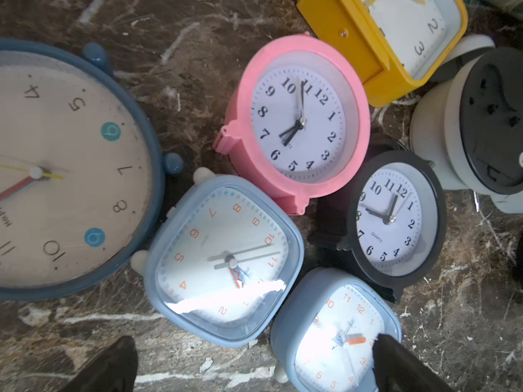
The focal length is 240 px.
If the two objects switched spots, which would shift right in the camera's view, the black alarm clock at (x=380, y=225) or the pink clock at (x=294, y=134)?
The pink clock.
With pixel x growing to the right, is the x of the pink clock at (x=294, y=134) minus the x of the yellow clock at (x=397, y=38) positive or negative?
Negative.
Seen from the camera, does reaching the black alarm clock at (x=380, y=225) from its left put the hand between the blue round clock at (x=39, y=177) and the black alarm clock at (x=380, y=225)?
Yes.
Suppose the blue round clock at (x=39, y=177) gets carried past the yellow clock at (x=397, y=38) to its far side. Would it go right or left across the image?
Right.
